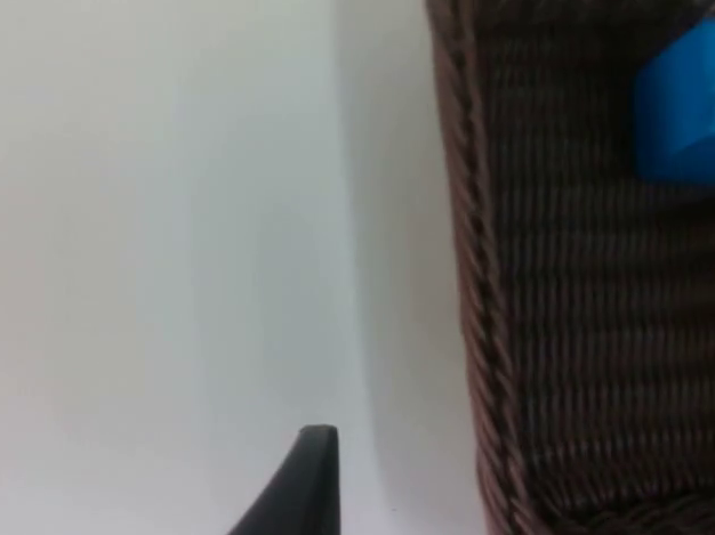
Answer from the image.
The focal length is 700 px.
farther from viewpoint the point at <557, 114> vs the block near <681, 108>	The point at <557, 114>
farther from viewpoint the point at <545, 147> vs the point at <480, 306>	The point at <545, 147>
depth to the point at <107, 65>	33.1 centimeters
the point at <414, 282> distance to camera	33.1 centimeters
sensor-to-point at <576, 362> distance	32.2 centimeters
